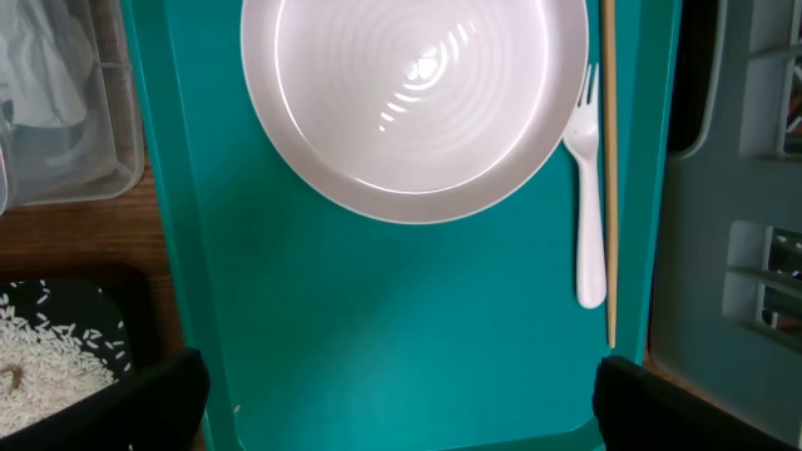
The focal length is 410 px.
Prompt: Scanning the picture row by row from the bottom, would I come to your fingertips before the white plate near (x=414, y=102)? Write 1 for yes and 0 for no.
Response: 1

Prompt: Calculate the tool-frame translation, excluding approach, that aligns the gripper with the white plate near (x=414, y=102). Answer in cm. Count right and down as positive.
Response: (0.7, -3.3)

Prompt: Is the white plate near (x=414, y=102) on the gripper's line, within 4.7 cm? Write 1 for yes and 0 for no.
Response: 1

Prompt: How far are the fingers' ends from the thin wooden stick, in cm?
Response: 22.5

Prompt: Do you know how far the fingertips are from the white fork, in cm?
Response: 20.9

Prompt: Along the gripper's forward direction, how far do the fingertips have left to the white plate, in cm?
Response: 17.4

